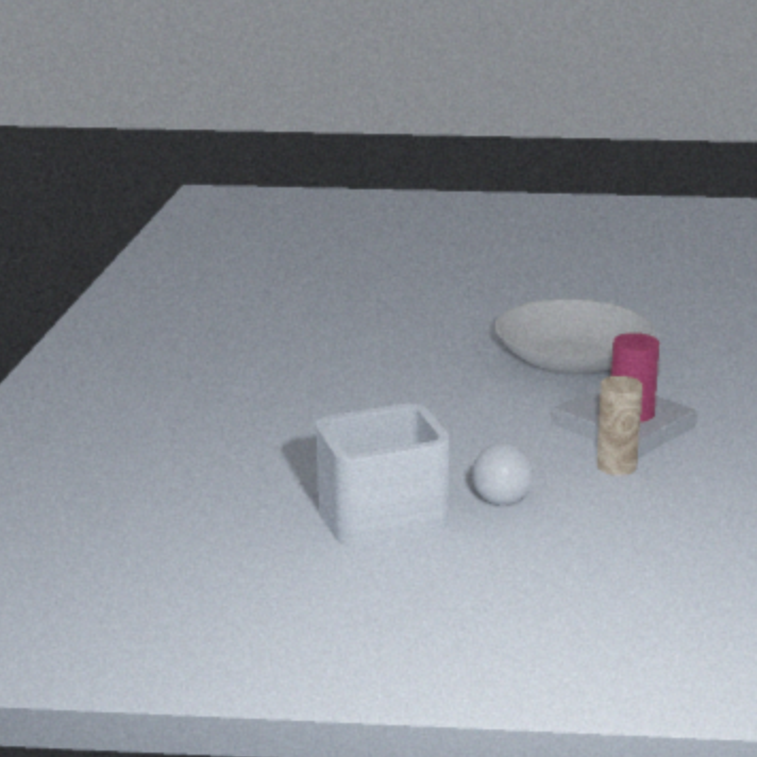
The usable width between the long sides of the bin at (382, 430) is 5.5 cm.
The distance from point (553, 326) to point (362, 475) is 39.5 cm.
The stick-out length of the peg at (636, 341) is 6.0 cm.
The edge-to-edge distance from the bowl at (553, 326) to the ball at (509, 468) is 17.2 cm.
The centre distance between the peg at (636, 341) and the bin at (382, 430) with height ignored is 23.1 cm.
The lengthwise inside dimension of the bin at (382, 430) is 6.6 cm.
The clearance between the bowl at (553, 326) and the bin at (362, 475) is 19.8 cm.
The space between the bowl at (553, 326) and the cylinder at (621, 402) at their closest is 11.6 cm.
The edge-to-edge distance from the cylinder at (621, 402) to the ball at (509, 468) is 6.5 cm.
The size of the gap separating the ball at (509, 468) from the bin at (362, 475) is 2.4 cm.
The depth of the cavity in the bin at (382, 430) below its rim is 5.9 cm.
